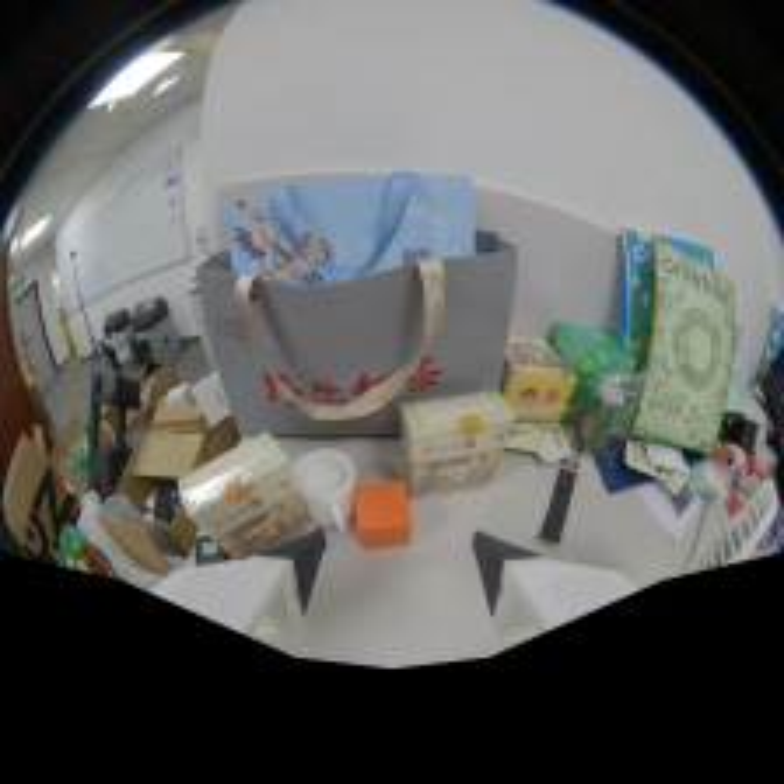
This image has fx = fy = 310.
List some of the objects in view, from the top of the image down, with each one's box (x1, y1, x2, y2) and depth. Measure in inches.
1. light blue gift bag: [228, 172, 476, 287]; 11.3 in
2. gray tote bag: [200, 231, 518, 438]; 10.2 in
3. green plastic bag: [550, 322, 634, 406]; 12.8 in
4. yellow box: [504, 336, 578, 424]; 13.4 in
5. beige cardboard box: [402, 392, 514, 497]; 10.6 in
6. brown cardboard box: [150, 402, 206, 430]; 48.9 in
7. brown cardboard box: [116, 416, 238, 553]; 44.4 in
8. beige cardboard box: [178, 434, 315, 560]; 8.5 in
9. white mug: [294, 448, 357, 528]; 13.2 in
10. black strap: [539, 458, 578, 542]; 10.8 in
11. orange cube: [357, 480, 413, 550]; 10.1 in

